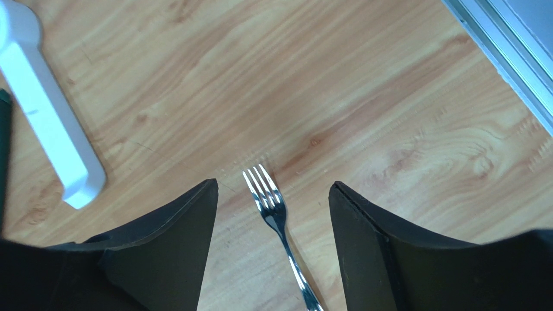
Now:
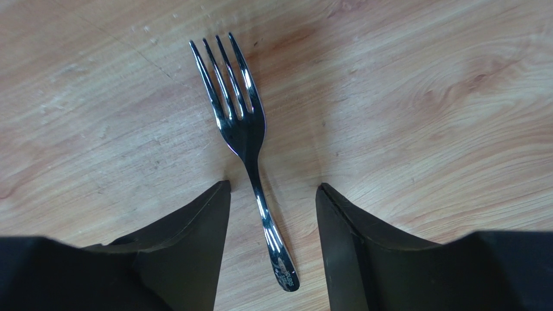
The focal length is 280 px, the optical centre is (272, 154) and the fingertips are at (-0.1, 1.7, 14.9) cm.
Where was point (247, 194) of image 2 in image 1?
[283, 257]
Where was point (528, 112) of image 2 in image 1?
[440, 175]
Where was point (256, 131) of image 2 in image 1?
[282, 213]
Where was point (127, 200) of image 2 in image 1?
[211, 271]
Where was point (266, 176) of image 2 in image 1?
[293, 242]
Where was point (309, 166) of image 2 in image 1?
[318, 231]
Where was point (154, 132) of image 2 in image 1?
[226, 223]
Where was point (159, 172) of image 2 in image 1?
[229, 249]
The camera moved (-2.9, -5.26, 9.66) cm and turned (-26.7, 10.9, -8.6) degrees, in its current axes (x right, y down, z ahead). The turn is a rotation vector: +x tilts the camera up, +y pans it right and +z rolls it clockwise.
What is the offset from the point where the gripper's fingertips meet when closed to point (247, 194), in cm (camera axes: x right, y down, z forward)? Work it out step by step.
Same point in image 1: (283, 257)
Lens distortion: small
With the camera's turn undone = (283, 257) rotated by (26.7, -10.9, 8.6) degrees = (224, 119)
Disparity in y = 119 - 194 = -75 px
Pixels from centre = 119 - 154 = -35 px
Depth = (focal length * move down - pixels from centre * move ahead) / disparity = (280 * (-5.26) - (-35) * 9.66) / (-75) = (-1472.8 - (-338.1)) / (-75) = -1134.7 / (-75) = 15.1 cm
Right of the camera = (x - centre x) * depth / focal length = (247 - 272) * 15.1 / 280 = -1.3 cm
Down from the camera = (y - centre y) * depth / focal length = (194 - 154) * 15.1 / 280 = 2.2 cm
Offset = (right, down, depth) - fingertips = (-1.3, 2.2, 15.1) - (-0.1, 1.7, 14.9) = (-1.2, 0.5, 0.2) cm
Would the fingertips close on that exact spot? yes
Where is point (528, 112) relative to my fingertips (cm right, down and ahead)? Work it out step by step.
Same point in image 1: (440, 175)
Lens distortion: small
With the camera's turn undone = (440, 175) rotated by (26.7, -10.9, 8.6) degrees = (386, 64)
Disparity in x = 386 - 528 = -142 px
Pixels from centre = 386 - 272 = 114 px
Depth = (focal length * move right - pixels from centre * move ahead) / disparity = (280 * (-2.9) - 114 * 9.66) / (-142) = (-812 - 1101.24) / (-142) = -1913.24 / (-142) = 13.5 cm
Right of the camera ≈ 12.5 cm
Down from the camera ≈ -2.1 cm
Offset = (right, down, depth) - fingertips = (12.5, -2.1, 13.5) - (-0.1, 1.7, 14.9) = (12.6, -3.8, -1.4) cm
Would the fingertips close on that exact spot? no
